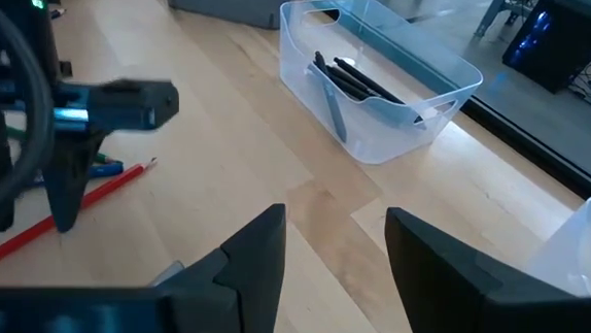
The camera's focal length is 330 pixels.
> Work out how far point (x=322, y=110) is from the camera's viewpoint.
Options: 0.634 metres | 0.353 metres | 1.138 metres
0.353 metres
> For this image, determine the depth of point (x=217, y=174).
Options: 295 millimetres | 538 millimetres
295 millimetres
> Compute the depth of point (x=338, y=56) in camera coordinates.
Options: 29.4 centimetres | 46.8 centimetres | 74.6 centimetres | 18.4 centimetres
46.8 centimetres
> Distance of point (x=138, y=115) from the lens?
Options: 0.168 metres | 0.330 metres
0.168 metres
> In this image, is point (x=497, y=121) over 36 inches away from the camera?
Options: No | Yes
No
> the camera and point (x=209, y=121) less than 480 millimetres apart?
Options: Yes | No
Yes
